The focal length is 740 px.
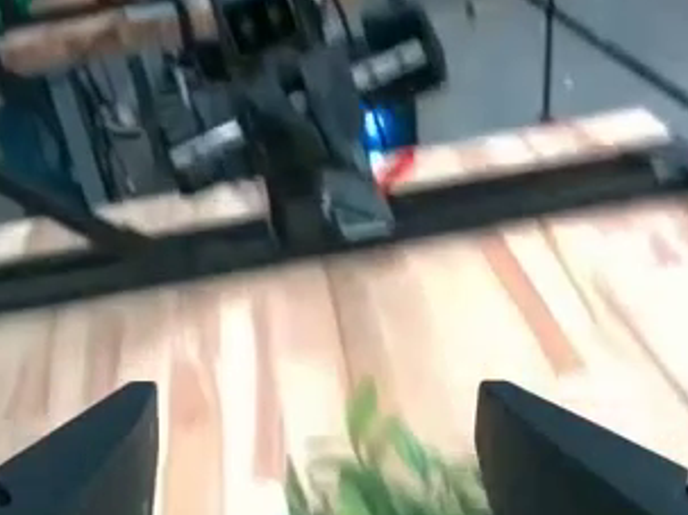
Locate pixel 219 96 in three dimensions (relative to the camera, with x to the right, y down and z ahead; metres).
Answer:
(-0.080, -0.101, 0.468)

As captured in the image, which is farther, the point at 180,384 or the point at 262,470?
the point at 180,384

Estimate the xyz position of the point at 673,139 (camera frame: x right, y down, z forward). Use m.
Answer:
(0.325, -0.116, 0.784)

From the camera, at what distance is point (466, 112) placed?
2904 mm

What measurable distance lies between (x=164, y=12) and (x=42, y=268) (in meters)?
0.95

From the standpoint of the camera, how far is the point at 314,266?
692mm

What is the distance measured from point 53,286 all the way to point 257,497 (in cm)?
33.4

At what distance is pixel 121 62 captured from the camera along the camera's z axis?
61.37 inches

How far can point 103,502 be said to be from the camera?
0.07 m

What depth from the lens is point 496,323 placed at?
59.6cm

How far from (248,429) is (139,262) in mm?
249

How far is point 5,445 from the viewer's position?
53.2cm

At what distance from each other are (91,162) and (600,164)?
1.27 m

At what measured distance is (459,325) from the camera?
1.969 ft

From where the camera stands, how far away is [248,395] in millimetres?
555

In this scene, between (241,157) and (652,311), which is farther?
(652,311)

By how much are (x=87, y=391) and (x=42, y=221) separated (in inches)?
11.50

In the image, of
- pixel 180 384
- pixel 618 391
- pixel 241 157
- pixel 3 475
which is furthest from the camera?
pixel 180 384

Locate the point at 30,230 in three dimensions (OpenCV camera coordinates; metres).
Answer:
(-0.343, -0.030, 0.783)

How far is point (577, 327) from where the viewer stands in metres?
0.58

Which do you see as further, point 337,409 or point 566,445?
point 337,409

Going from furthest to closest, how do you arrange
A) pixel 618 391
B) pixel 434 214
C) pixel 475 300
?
pixel 434 214 → pixel 475 300 → pixel 618 391

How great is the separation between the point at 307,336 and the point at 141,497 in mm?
517
